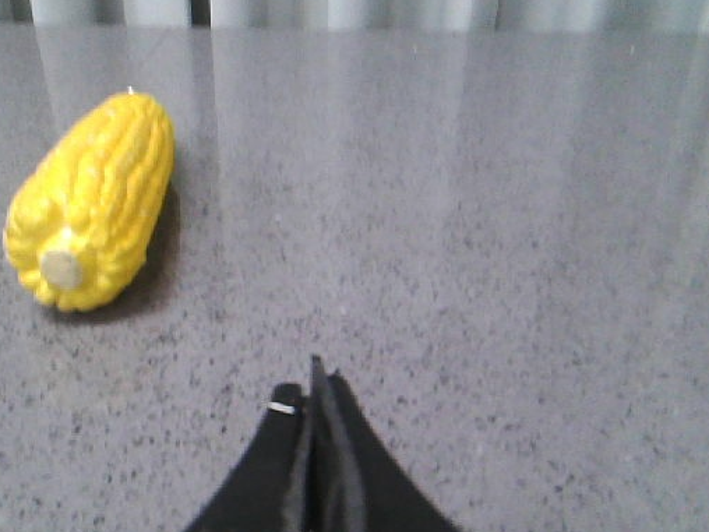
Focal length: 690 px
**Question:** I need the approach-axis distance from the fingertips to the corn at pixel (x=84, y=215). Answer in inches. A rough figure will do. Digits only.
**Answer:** 5

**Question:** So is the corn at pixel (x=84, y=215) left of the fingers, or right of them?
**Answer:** left

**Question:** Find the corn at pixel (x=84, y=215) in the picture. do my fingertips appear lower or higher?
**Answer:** lower

